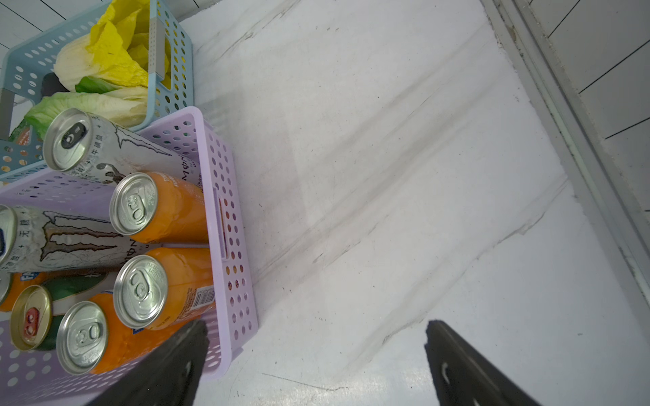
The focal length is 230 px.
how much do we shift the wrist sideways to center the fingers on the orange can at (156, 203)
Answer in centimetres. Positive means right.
-14.2
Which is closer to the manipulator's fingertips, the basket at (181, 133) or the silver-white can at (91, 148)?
silver-white can
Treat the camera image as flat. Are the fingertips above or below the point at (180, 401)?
above
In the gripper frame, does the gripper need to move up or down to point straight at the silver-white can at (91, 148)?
up
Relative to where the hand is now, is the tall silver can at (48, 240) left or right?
left
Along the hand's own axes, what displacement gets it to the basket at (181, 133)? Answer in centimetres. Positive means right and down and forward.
[-16.8, -3.5, 22.0]
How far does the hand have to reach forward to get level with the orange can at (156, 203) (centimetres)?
11.4
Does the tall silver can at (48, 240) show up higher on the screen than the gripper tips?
yes
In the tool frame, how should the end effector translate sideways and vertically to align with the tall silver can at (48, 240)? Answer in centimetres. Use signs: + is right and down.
[-24.6, 3.2]
